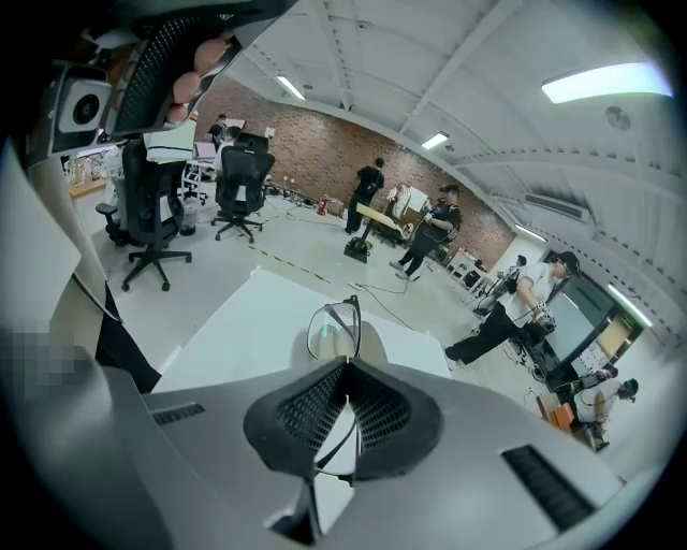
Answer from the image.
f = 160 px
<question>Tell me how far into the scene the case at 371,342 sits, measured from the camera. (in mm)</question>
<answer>313 millimeters.</answer>
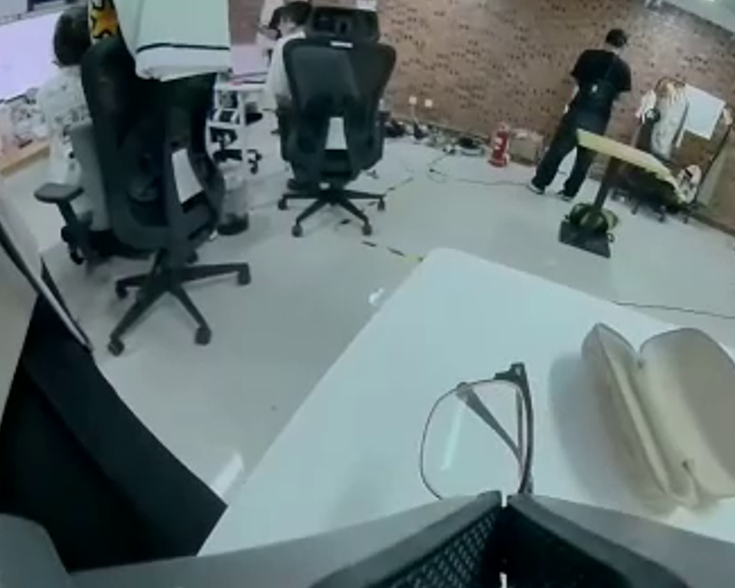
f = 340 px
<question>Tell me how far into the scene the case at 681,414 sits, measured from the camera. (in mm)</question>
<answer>198 millimeters.</answer>
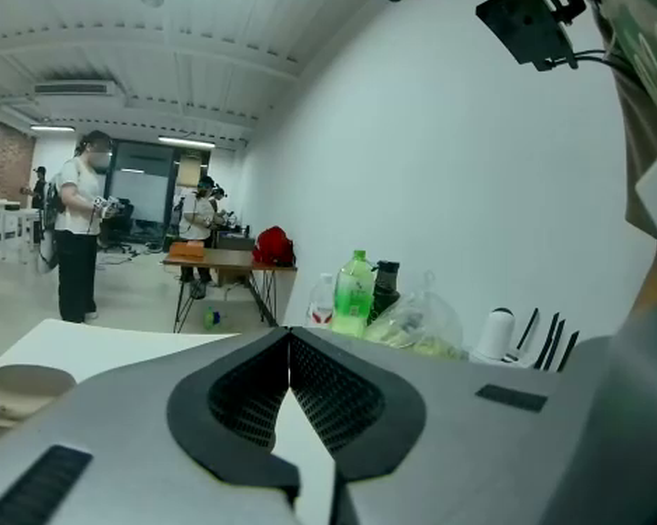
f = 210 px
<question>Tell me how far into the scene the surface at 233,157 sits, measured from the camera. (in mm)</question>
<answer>3869 millimeters.</answer>
